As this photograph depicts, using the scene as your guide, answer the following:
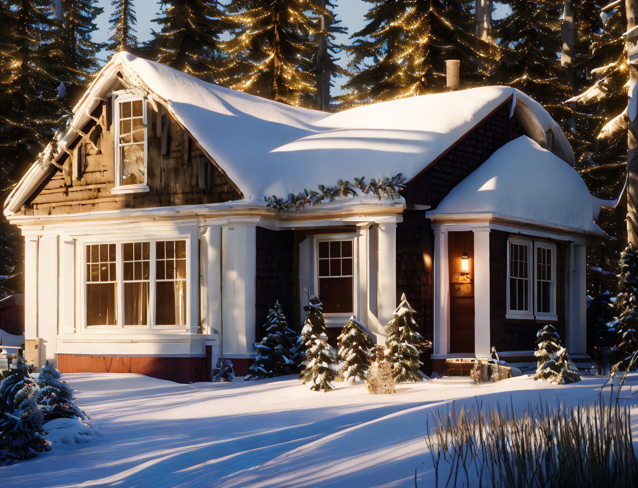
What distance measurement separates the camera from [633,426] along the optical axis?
6957 mm

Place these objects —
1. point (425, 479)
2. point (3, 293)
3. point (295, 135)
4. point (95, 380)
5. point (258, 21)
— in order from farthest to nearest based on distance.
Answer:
point (3, 293)
point (258, 21)
point (295, 135)
point (95, 380)
point (425, 479)

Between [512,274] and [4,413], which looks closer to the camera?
[4,413]

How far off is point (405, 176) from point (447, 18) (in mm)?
16382

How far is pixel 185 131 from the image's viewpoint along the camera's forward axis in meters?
15.8

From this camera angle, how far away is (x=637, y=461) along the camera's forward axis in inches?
228

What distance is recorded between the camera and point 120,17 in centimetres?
3947

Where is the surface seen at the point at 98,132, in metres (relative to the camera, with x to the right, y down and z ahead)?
(-4.71, -2.39, 17.14)

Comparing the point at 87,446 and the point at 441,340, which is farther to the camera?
the point at 441,340

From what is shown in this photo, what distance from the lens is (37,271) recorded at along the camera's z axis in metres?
17.4

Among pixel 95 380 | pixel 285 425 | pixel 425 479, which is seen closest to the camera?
pixel 425 479

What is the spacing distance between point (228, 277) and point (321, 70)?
87.2ft

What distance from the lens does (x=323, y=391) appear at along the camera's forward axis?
12.6m

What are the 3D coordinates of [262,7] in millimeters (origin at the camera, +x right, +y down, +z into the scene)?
(-2042, -8607, 29234)

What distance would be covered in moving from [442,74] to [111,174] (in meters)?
14.3

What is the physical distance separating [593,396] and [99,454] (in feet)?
18.2

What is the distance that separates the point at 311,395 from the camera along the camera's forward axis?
1235 cm

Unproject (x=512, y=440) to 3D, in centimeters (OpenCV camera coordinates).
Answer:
(149, 152, 619)

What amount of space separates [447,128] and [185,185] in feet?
17.4

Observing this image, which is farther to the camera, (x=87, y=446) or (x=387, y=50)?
(x=387, y=50)

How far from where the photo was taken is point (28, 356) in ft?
56.9

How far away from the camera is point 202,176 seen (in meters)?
15.5

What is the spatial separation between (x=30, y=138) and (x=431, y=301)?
65.8 ft
